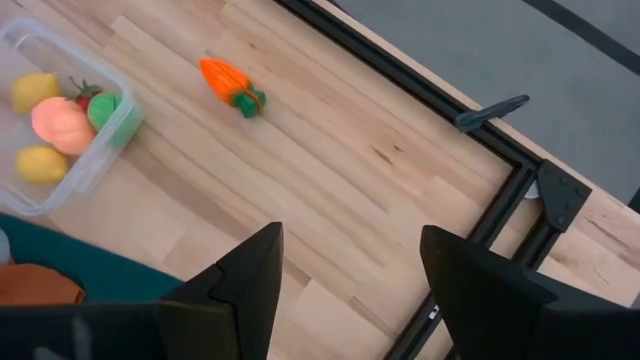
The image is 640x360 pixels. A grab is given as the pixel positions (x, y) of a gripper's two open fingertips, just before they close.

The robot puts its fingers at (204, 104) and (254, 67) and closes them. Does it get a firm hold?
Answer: Yes

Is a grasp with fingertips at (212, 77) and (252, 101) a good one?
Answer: No

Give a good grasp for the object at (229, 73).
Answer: [[215, 107], [248, 71]]

